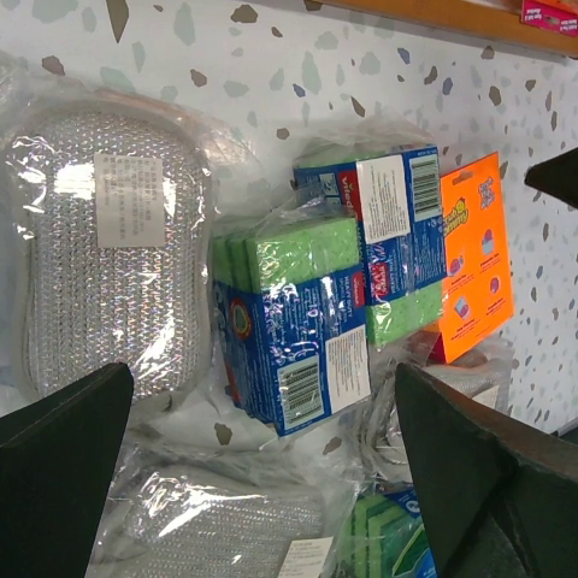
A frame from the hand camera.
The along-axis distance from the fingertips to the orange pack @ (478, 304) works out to 17.7 cm.
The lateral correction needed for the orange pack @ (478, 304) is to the right.
